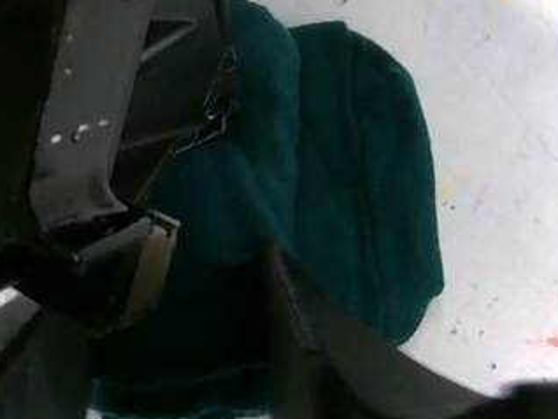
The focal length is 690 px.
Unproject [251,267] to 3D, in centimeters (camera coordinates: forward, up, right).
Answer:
(14.6, -1.2, -0.6)

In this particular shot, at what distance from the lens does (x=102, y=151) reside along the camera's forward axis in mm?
62

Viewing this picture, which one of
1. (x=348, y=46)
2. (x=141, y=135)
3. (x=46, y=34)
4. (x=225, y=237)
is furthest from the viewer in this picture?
(x=348, y=46)

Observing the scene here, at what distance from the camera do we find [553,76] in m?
0.190

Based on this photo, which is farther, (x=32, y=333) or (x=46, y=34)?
(x=32, y=333)

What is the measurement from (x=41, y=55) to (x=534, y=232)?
0.526 feet

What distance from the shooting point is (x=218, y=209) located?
0.476 ft

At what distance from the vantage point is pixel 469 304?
0.182 metres

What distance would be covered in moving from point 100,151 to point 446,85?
140 millimetres

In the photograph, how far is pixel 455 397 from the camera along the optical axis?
0.241 feet

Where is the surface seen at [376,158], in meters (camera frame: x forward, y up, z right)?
(0.164, 0.012, 0.022)

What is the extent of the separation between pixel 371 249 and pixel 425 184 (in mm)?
20

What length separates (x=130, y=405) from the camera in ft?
0.461

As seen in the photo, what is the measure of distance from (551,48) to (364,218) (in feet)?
0.245

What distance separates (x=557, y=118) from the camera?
189mm

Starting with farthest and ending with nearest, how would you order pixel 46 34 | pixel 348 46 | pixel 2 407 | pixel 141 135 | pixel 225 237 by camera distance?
pixel 348 46, pixel 225 237, pixel 141 135, pixel 2 407, pixel 46 34

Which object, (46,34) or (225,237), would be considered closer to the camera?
(46,34)

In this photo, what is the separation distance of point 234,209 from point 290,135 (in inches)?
0.90

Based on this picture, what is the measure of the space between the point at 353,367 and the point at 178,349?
64 millimetres

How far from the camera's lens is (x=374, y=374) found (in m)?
0.082

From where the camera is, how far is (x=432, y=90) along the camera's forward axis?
185 millimetres

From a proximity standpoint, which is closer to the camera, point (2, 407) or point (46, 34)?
point (46, 34)

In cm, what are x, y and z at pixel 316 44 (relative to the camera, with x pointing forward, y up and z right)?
(16.4, 3.9, 0.9)
